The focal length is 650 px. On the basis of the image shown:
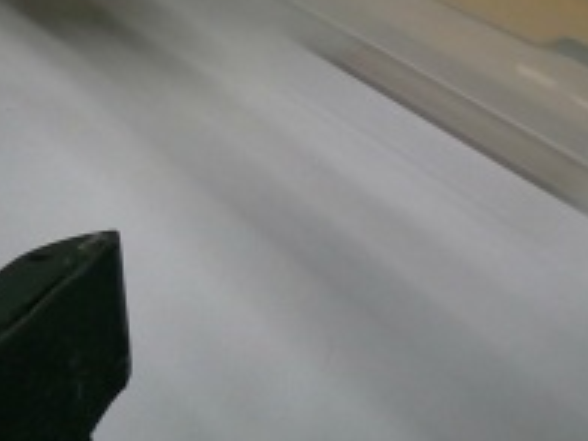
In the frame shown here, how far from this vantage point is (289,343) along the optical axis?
15.4 centimetres

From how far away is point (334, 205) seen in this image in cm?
18.1

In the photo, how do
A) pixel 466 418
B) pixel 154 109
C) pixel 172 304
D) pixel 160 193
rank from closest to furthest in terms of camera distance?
pixel 466 418
pixel 172 304
pixel 160 193
pixel 154 109

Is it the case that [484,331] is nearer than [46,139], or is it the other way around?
[484,331]

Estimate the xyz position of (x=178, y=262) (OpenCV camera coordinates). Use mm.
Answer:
(-29, 11, 172)

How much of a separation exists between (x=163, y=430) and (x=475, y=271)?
8.2cm

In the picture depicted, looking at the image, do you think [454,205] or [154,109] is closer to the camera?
[454,205]

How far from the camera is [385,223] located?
17.5 centimetres

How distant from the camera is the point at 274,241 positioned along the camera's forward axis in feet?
0.571

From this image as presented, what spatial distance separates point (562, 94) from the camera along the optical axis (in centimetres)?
15.0

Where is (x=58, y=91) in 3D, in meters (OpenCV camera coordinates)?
(-0.075, -0.042, 0.221)

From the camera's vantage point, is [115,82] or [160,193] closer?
[160,193]

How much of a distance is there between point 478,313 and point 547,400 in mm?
26

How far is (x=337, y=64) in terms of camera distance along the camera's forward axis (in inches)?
8.72

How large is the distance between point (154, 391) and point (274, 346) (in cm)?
2.8

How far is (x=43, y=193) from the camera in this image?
19.1 centimetres

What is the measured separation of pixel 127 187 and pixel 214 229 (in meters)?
0.030

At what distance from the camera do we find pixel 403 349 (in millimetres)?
150

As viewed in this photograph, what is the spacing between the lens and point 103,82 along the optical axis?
22.3cm

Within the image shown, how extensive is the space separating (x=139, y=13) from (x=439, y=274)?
0.513 feet

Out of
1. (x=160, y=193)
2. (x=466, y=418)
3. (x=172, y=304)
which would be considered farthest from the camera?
(x=160, y=193)

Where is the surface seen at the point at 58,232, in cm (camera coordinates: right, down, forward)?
(-6.1, 0.3, 18.2)

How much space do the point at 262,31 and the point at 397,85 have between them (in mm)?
57
